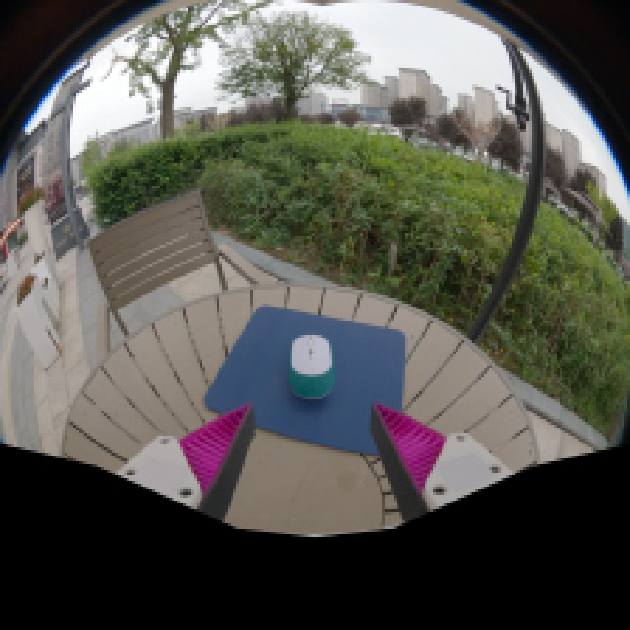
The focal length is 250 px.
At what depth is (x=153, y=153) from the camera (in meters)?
1.885

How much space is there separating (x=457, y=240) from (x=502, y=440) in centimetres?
116.7

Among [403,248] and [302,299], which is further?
[403,248]

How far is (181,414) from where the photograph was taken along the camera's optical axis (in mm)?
274

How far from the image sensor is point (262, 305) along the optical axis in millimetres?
425

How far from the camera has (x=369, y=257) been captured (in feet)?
5.163

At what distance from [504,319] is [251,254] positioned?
71.38 inches

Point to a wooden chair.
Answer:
(147,248)

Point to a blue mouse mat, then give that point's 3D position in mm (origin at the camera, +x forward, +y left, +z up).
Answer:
(316, 383), at (286, -1, -83)

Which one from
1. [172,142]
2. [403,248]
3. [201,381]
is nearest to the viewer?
[201,381]

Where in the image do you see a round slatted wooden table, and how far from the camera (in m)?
[170, 367], 0.329 m

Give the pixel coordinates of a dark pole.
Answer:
[535, 170]

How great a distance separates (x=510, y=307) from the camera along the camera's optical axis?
1.083 meters

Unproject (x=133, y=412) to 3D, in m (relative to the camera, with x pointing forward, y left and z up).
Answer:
(0.263, 0.267, -0.144)

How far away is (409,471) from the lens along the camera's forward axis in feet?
0.257

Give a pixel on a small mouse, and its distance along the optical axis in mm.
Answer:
(313, 364), 300 mm

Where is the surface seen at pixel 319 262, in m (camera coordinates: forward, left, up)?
(1.773, -0.027, 0.374)

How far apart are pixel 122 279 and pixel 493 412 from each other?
105.6cm

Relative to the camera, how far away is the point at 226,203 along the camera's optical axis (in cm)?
206.7

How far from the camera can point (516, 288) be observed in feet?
3.345

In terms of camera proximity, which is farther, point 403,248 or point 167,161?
point 167,161

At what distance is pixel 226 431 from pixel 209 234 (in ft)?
2.753

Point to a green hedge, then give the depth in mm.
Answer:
(367, 198), 1485 mm
